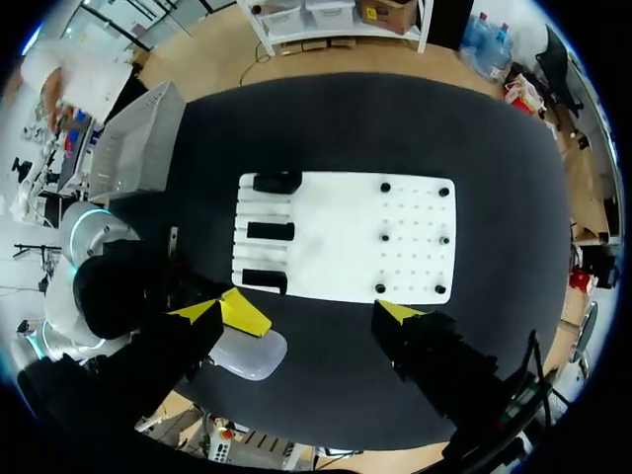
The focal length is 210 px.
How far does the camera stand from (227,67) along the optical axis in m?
1.307

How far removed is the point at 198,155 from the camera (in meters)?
0.323

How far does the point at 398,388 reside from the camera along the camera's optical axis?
216mm

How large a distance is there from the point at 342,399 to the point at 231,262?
10.67 inches

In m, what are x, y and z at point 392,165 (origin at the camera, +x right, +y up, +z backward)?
(0.114, 0.084, -0.243)

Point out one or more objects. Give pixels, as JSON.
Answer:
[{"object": "case", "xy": [248, 354]}]

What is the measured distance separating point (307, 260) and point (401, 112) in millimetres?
249

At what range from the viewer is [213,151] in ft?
1.032

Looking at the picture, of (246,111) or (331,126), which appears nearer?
(331,126)

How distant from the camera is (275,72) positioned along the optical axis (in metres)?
1.182

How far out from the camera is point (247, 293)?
0.916 ft

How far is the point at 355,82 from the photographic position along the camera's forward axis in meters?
0.261

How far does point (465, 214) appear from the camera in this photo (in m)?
0.215

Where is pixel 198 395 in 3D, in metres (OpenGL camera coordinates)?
(-0.222, -0.351, -0.296)

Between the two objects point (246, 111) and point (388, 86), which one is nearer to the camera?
point (388, 86)

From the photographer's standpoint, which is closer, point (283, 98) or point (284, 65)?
point (283, 98)

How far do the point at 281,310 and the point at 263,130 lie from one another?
0.265 meters

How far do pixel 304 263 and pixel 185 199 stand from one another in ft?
0.783
